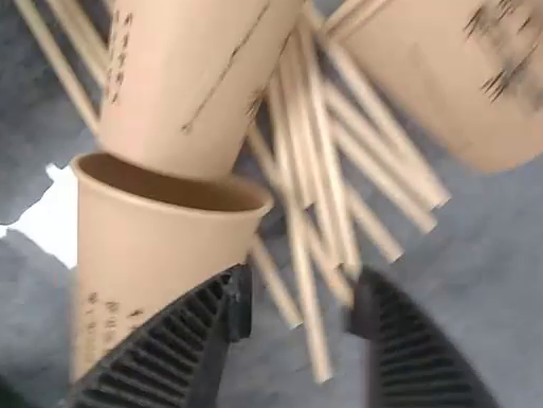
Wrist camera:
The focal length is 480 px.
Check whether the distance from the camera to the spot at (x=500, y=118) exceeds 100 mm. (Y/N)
Y.

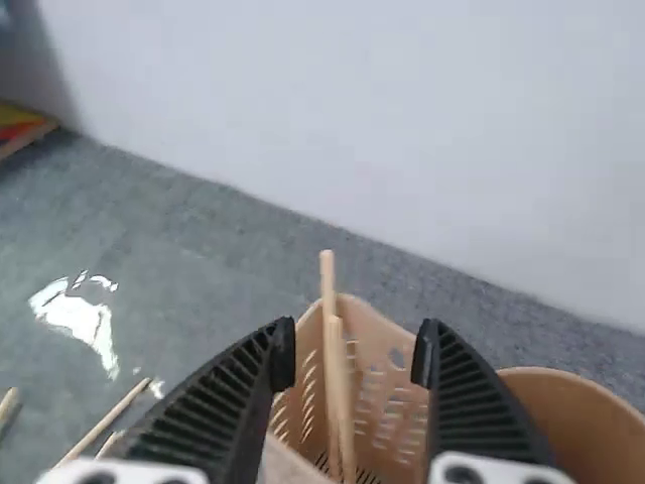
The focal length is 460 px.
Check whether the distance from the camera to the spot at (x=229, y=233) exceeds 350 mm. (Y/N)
Y.

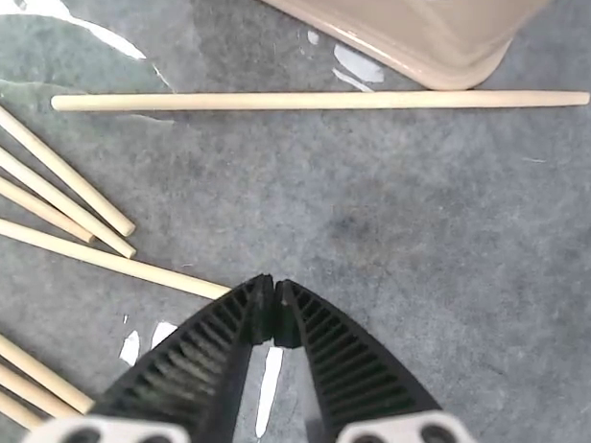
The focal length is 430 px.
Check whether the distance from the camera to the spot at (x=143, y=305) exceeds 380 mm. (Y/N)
N.

